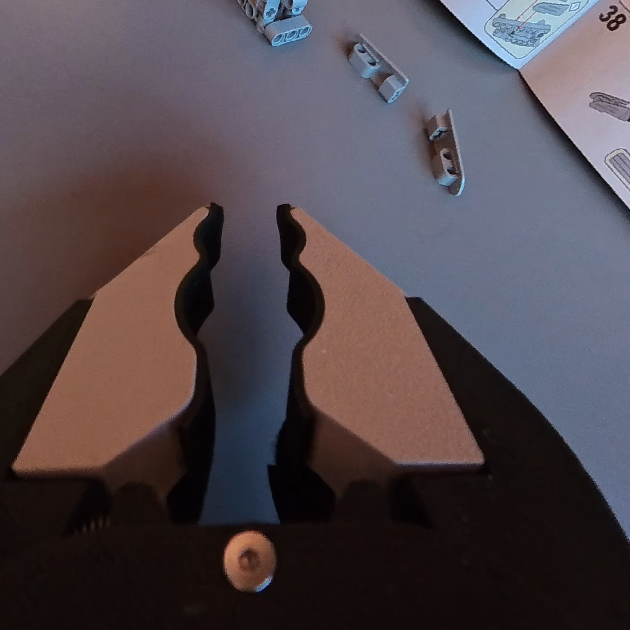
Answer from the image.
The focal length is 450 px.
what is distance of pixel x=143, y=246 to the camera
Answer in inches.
5.9 in
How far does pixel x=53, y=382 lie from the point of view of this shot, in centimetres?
7.3 cm
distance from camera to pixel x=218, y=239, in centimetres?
12.5 cm
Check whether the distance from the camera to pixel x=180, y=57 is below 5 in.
no
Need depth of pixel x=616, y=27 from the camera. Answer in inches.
8.5 in
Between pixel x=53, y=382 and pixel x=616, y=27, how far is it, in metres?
0.278 m
